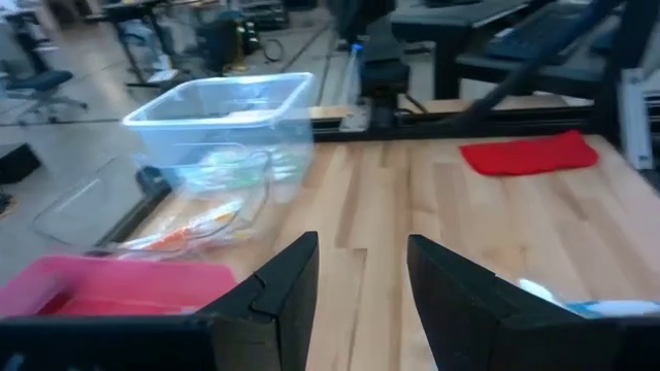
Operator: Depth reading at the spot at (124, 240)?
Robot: Around 19.0 inches
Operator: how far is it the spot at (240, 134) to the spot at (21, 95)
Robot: Around 166.6 inches
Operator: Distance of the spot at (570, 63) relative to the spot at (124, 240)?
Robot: Around 33.3 inches
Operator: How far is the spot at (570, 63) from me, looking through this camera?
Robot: Around 25.3 inches
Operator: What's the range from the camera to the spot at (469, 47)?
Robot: Around 31.1 inches
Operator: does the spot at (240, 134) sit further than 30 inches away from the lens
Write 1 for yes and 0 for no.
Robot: 0
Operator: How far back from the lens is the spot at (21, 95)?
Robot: Around 130.2 inches
